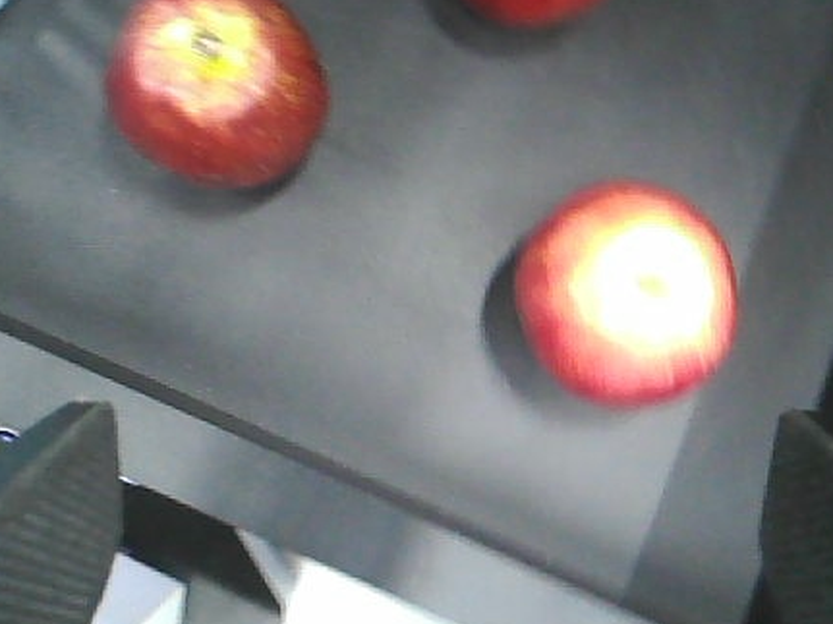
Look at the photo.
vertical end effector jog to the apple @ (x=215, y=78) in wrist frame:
Up by 0.008 m
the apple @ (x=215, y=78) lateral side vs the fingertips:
Left
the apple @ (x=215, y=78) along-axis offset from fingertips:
0.200 m
